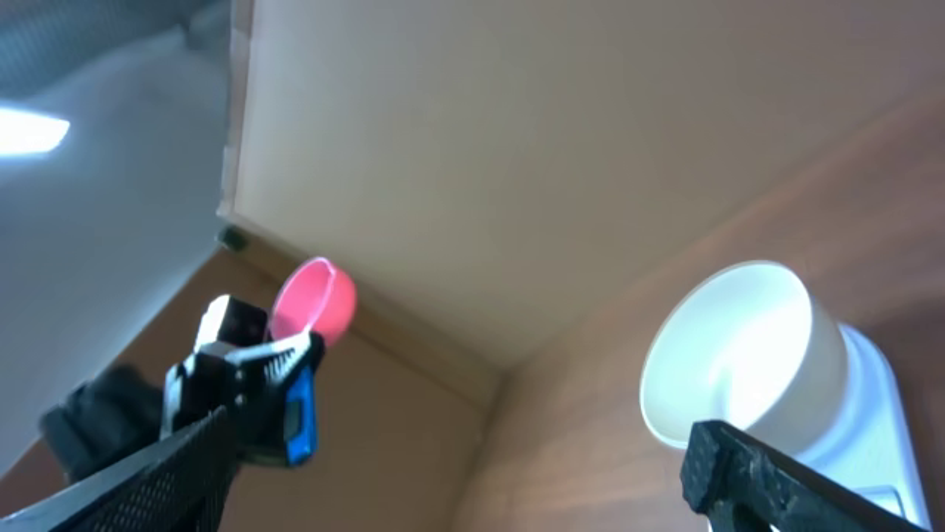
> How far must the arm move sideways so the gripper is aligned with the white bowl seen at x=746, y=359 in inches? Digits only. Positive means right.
+9.9
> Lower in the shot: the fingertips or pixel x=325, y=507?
pixel x=325, y=507
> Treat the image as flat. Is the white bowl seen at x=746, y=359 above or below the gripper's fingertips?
above
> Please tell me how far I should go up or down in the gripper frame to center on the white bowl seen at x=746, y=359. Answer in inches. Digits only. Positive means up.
-7.3
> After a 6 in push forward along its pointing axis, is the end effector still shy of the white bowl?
yes
